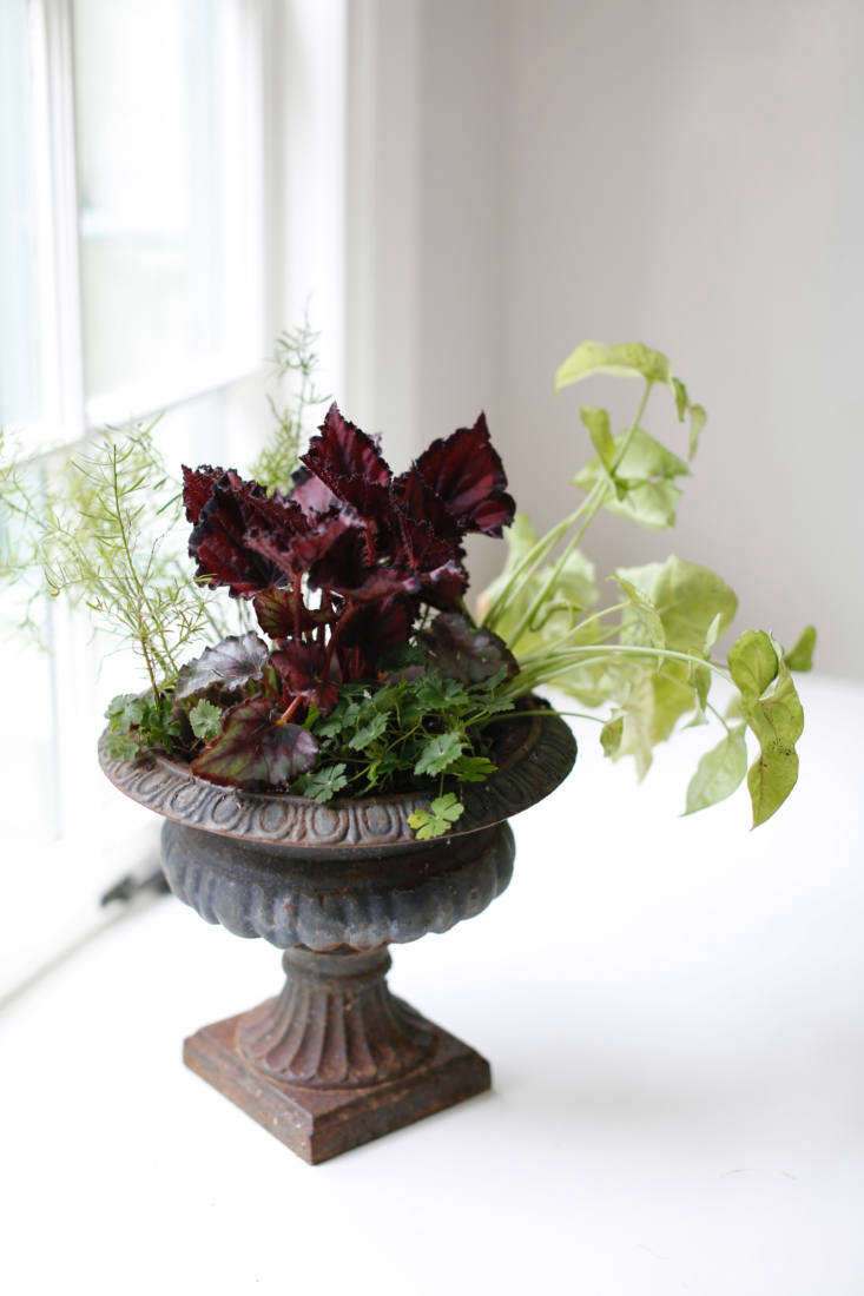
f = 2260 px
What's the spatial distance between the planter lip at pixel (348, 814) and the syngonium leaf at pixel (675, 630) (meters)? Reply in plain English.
Estimated: 0.31 meters.

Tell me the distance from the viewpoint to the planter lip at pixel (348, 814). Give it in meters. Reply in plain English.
Roughly 1.19 meters.

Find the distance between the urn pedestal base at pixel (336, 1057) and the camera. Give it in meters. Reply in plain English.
1.33 meters from the camera.

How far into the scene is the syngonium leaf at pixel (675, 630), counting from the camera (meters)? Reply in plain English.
Estimated at 1.41 meters.

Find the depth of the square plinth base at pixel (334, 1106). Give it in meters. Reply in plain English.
Maybe 1.31 meters.

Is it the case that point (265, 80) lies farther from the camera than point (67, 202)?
yep

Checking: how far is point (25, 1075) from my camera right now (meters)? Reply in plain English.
It's roughly 1.38 meters from the lens.

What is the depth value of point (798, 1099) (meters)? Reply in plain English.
1.37 meters or so.

